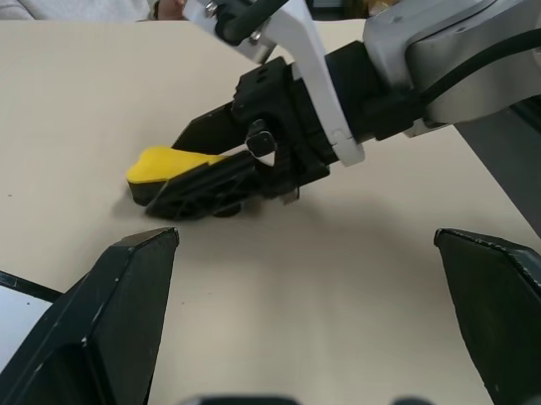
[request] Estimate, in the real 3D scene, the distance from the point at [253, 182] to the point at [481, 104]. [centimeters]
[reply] 11 cm
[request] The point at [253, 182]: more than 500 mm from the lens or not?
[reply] no
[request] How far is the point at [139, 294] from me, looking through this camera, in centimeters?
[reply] 8 cm
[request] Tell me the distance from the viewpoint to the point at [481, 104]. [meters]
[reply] 0.18 m
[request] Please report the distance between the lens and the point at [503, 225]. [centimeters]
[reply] 24 cm
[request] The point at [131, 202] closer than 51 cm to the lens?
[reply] yes
